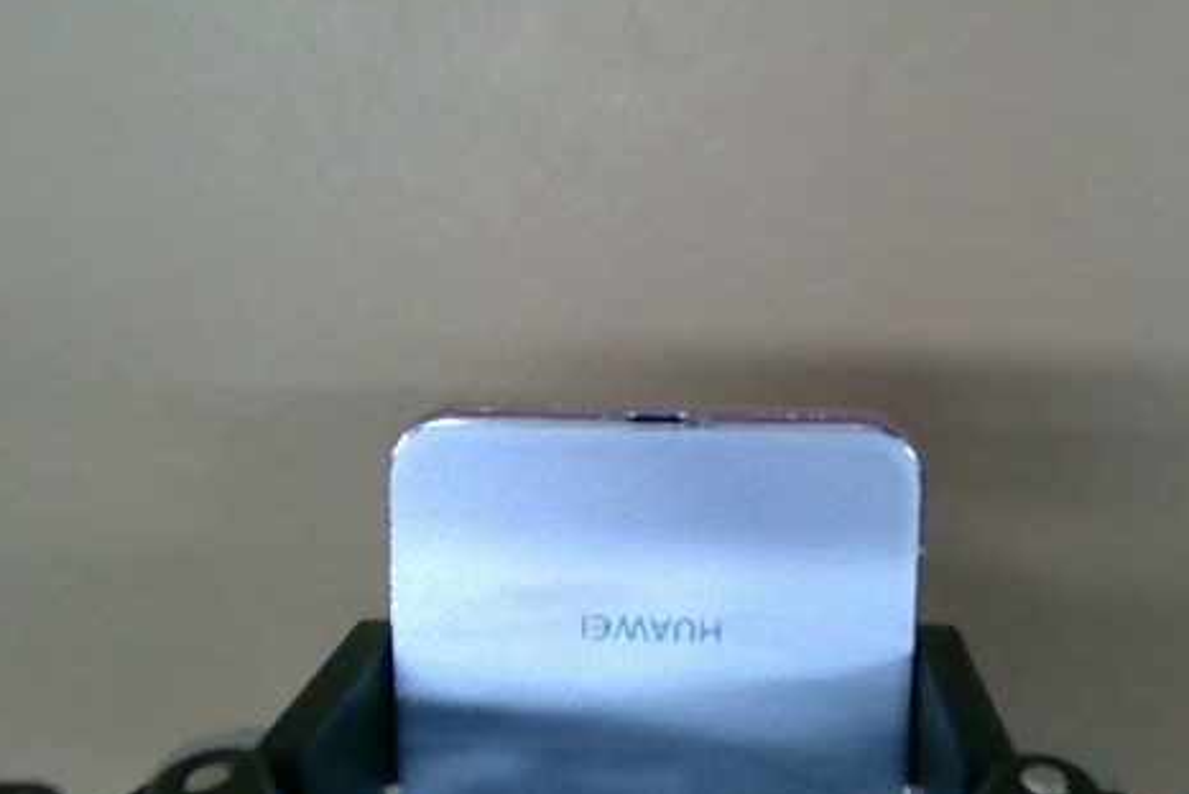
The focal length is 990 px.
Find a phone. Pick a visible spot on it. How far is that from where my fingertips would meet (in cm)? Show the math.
Where the fingertips would meet: pixel (666, 662), depth: about 16.4 cm
Phone: pixel (654, 611), depth: about 13.5 cm
Ahead = object depth - fingertip depth = 13.5 - 16.4 = -2.9 cm
Right of the fingertips: about 0.0 cm
Down from the fingertips: about -1.8 cm
Total distance = sqrt(ahead^2 + right^2 + down^2) = sqrt((-2.9)^2 + 0.0^2 + (-1.8)^2) = 3.4 cm
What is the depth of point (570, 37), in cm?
21.1
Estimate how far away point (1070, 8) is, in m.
0.213
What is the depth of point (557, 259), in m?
0.215
